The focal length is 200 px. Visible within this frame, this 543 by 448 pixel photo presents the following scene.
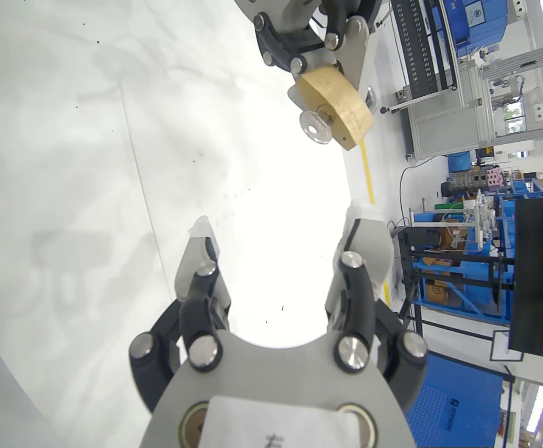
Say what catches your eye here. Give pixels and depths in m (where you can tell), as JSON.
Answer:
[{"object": "padlock", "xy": [335, 104]}, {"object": "tabletop", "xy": [84, 126], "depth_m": 0.187}, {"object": "silver key", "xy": [315, 126]}]

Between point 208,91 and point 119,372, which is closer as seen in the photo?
point 119,372

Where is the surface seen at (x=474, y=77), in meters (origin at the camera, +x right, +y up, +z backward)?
(2.275, 1.536, -2.099)

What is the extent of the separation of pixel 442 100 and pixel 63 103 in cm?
343.1

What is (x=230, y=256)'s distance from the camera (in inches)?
11.08

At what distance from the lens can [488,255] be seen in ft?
7.094

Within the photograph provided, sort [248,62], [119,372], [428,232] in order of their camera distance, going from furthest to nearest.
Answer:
[428,232] > [248,62] > [119,372]

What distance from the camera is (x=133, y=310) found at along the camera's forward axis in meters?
0.210

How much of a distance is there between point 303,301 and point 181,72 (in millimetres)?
407

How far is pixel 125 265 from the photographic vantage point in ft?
0.679

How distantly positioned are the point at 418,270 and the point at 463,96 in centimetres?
203.1

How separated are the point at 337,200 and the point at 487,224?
10.061 feet

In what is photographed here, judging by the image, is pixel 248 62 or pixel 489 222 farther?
pixel 489 222

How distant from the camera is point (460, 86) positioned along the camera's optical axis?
6.384 ft

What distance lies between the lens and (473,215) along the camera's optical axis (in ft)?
8.800

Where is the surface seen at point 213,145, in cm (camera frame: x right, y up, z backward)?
(-8.3, 9.0, -27.0)

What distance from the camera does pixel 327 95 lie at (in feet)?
0.379

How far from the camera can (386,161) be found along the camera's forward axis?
236.5cm
